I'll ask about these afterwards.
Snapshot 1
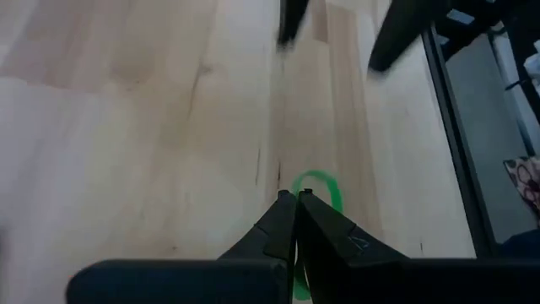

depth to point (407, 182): 7.1 inches
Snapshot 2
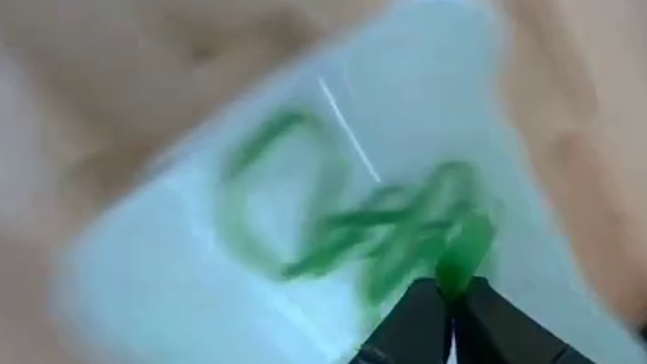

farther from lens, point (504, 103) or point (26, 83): point (504, 103)
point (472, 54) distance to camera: 9.6 inches
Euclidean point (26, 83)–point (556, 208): 9.4 inches
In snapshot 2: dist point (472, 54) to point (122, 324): 7.4 inches
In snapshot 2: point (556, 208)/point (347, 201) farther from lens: point (556, 208)
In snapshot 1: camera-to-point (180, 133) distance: 5.7 inches
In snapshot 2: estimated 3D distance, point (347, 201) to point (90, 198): 3.9 inches
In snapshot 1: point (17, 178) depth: 4.6 inches
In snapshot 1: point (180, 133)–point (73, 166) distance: 2.0 inches
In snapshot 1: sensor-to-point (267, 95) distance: 6.8 inches
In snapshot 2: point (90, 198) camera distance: 8.6 inches
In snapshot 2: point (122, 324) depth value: 9.2 inches
